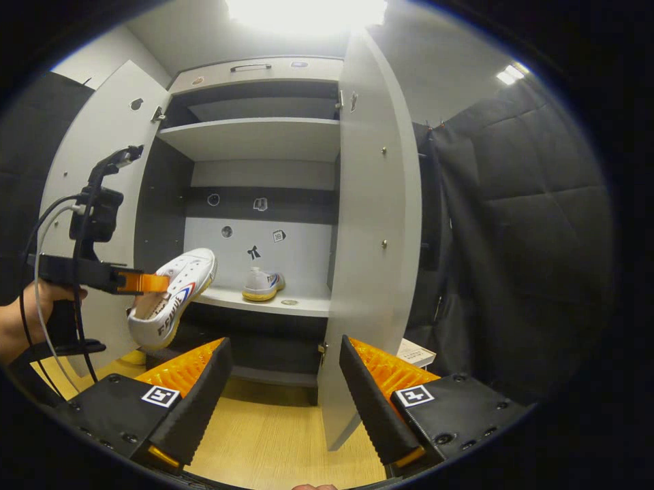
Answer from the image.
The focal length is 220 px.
The actual distance between the spot at (174, 166) and the small flat box at (415, 352) is close to 42.2 in.
Weighing the small flat box at (415, 352) against the spot at (356, 356) for camera distance, the nearer is the spot at (356, 356).
The camera depth at the spot at (234, 257) is 25.8 in.
In terms of distance to the camera, between the spot at (268, 365) and the spot at (189, 241) the larger belongs to the spot at (189, 241).
The estimated depth of the spot at (340, 220) from the camera is 15.7 in.
Ranking the spot at (201, 319) and the spot at (174, 166) by depth, the farther comes out as the spot at (201, 319).
The spot at (189, 241) and the spot at (268, 365) are 20.5 in apart.
